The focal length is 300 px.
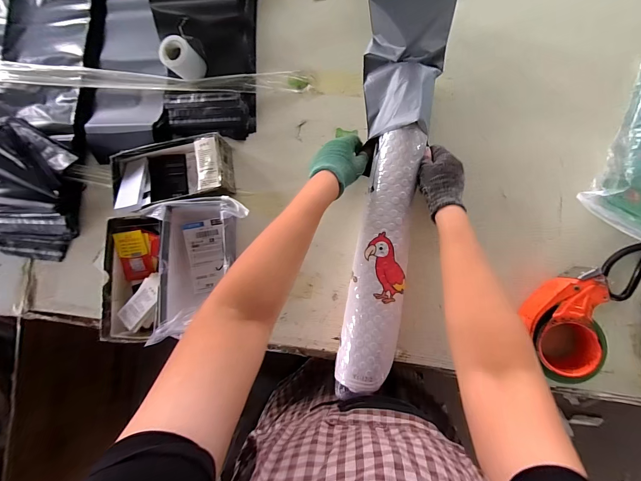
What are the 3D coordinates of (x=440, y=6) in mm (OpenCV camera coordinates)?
(181, -353, 436)

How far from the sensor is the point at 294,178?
0.560 m

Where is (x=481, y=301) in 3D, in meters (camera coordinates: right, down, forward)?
(0.198, 0.074, 0.364)

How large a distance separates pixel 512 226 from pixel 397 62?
12.89 inches

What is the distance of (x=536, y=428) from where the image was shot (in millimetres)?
264

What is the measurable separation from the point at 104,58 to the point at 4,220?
0.371 meters

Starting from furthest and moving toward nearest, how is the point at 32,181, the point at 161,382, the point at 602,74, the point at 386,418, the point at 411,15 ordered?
the point at 32,181 > the point at 602,74 > the point at 411,15 > the point at 386,418 > the point at 161,382

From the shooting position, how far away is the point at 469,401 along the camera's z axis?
1.070 ft

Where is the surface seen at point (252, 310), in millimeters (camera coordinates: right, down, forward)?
(-76, 78, 346)

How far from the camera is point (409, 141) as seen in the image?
1.473ft

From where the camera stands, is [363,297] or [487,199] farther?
[487,199]

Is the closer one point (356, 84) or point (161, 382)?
point (161, 382)

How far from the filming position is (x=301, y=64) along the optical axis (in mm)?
559

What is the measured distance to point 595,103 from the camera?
48.9 cm

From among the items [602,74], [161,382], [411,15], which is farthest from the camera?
[602,74]

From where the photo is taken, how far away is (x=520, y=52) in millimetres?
522

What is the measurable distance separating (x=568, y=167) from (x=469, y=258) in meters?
0.279

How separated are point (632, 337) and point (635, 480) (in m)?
1.188

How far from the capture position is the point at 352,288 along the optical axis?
46.6cm

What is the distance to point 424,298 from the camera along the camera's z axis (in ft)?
1.679

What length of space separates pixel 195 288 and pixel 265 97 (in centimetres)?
37.8

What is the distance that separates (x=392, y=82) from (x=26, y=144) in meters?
0.670
